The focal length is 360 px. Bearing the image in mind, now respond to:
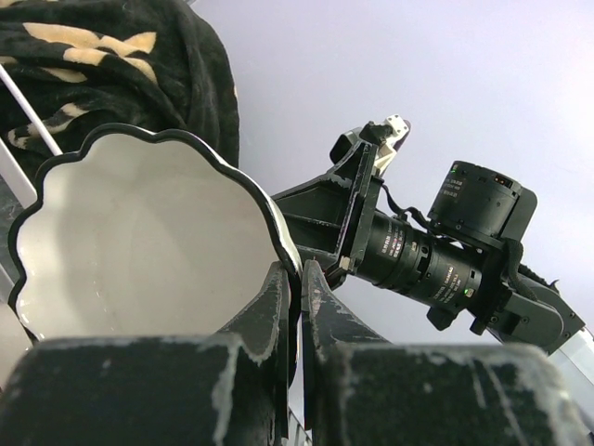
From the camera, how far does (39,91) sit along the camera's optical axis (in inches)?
14.49

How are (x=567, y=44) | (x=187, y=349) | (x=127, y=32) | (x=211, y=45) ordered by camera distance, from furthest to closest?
(x=567, y=44)
(x=211, y=45)
(x=127, y=32)
(x=187, y=349)

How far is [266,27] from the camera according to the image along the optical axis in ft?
2.039

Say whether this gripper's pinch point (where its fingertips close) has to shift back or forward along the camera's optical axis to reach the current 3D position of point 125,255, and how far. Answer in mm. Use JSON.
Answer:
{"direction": "forward", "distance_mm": 26}

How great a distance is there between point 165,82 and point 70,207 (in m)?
0.299

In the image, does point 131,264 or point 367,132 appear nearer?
point 131,264

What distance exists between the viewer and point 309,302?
0.098 meters

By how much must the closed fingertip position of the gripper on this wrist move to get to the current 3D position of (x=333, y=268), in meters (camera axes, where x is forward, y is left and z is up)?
(0.103, -0.024, -0.012)

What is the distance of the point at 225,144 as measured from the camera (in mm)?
500

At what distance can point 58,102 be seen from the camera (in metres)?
0.364

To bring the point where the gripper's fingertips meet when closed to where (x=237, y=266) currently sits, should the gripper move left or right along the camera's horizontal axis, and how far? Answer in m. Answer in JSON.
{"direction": "left", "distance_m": 0.027}

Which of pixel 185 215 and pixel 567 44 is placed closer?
pixel 185 215

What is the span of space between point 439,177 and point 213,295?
1.744ft

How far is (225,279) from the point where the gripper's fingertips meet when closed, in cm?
3.6

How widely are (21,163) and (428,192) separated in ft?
1.853

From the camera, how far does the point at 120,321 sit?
0.577 ft

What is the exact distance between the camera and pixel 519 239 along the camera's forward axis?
289 mm

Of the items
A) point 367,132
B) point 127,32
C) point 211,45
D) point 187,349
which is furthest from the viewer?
point 211,45

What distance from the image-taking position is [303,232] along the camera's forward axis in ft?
0.817

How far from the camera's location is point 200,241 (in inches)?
6.44

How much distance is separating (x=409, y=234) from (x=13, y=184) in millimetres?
287

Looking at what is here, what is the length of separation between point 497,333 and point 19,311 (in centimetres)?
31.6

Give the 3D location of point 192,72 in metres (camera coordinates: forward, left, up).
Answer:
(0.442, 0.135, 0.183)

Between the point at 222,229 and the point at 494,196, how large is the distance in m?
0.218

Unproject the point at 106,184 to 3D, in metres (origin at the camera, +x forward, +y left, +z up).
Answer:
(0.163, 0.089, 0.017)

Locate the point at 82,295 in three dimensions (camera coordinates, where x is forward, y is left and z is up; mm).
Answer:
(175, 108, -36)

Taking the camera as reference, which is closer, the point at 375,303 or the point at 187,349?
the point at 187,349
